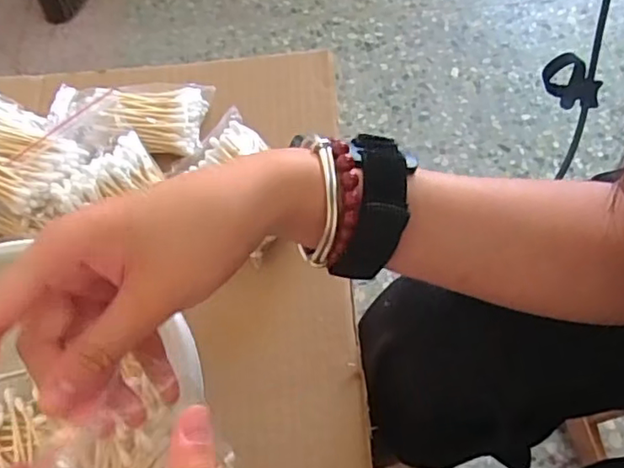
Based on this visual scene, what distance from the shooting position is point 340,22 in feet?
3.683

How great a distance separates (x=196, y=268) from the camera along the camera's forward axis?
235 millimetres

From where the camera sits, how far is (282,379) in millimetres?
363

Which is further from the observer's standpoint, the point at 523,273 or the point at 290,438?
the point at 290,438

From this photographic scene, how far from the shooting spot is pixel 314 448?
1.136 ft

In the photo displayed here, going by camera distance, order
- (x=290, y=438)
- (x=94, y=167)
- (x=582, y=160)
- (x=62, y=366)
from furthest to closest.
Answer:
(x=582, y=160) > (x=94, y=167) > (x=290, y=438) > (x=62, y=366)

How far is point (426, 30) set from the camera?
1.109m

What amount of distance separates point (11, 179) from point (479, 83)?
85.8 centimetres

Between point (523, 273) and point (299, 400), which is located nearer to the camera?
point (523, 273)

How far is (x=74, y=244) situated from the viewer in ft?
0.732

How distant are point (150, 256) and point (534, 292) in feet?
0.594

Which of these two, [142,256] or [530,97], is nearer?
[142,256]

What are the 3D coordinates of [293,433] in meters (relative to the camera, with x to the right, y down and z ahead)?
(-0.010, 0.112, 0.349)

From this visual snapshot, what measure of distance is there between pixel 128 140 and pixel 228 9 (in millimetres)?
852

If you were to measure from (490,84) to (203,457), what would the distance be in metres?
0.971

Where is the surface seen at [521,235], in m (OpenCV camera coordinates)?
(0.099, 0.001, 0.275)

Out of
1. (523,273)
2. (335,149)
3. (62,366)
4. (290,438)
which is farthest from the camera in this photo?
(290,438)

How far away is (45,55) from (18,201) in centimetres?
84.0

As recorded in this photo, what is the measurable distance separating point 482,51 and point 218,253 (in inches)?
38.39

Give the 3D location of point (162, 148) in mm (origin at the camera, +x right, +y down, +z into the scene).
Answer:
(-105, -61, 427)

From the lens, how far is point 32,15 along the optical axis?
45.24 inches

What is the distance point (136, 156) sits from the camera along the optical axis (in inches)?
15.35

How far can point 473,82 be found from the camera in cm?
104.7
